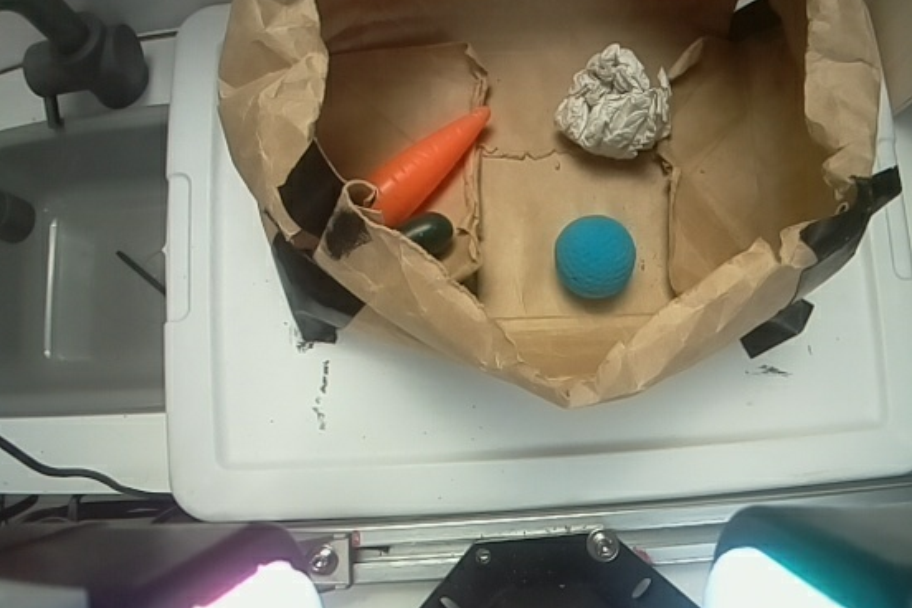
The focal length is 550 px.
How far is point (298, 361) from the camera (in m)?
0.29
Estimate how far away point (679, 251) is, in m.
0.29
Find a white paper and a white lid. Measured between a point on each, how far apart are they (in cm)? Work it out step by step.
White paper: pixel (615, 106), depth ~ 26.0 cm
White lid: pixel (534, 433), depth ~ 28.2 cm
Offset in the image plane ~ 16.5 cm
Depth offset = 28.2 - 26.0 = 2.2 cm
Straight-line distance = sqrt(offset in the image plane**2 + depth offset**2) = sqrt(16.5**2 + 2.2**2) = 16.6 cm
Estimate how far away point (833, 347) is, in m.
0.28
